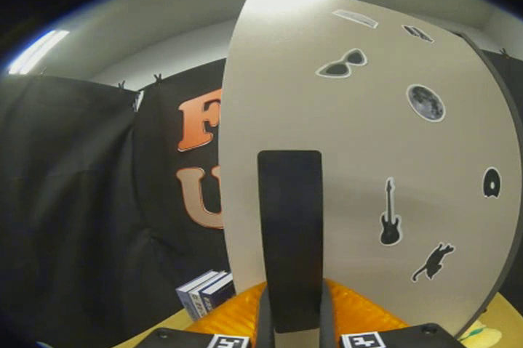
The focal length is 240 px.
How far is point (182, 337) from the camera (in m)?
0.07
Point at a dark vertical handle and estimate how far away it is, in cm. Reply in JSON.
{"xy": [289, 166], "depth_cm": 11.5}
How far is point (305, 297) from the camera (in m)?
0.12
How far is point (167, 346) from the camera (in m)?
0.06
